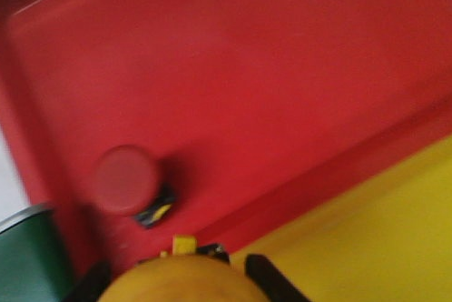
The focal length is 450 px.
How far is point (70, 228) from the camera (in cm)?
28.7
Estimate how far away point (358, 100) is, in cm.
31.1
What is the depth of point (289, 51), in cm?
32.3
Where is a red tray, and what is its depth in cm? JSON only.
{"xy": [275, 84], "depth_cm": 32.0}
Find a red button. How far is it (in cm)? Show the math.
Location: (126, 181)
Endpoints: (126, 145), (126, 215)
Apparent size = 215 - 145 = 70 px
Physical size ≈ 3.7 cm
Depth = focal length * physical size / apparent size = 450 * 3.7 / 70 = 23.8 cm
